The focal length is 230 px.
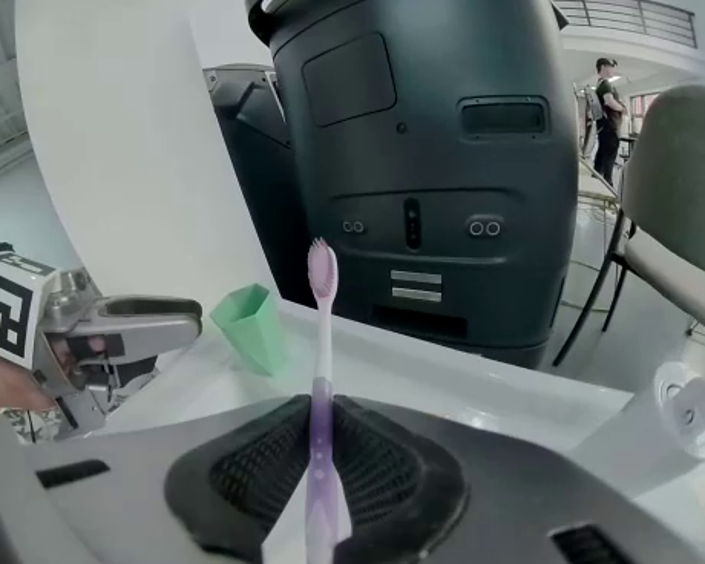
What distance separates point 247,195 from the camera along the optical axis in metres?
0.59

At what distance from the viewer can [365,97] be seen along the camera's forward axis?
0.30 m

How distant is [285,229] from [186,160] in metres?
0.48

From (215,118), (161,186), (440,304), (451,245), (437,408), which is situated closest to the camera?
(437,408)

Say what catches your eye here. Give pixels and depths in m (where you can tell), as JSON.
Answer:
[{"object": "purple toothbrush", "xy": [319, 348]}, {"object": "green cup", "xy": [252, 328], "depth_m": 0.204}]

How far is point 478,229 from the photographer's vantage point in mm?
347

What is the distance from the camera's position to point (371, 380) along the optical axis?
0.23m

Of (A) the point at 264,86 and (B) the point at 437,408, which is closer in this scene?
(B) the point at 437,408

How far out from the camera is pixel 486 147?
28.1 cm

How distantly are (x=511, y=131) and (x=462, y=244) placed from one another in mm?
186

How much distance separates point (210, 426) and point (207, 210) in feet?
1.00

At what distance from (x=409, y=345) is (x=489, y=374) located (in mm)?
78

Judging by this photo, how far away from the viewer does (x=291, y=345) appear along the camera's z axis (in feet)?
0.92

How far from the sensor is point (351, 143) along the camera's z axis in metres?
0.36

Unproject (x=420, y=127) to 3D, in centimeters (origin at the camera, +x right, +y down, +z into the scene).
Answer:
(10.4, -22.3, 30.0)

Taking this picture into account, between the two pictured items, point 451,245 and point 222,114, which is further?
point 222,114

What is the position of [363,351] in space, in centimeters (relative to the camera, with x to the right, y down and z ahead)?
(1.3, 7.5, 24.5)

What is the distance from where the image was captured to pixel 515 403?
167 mm
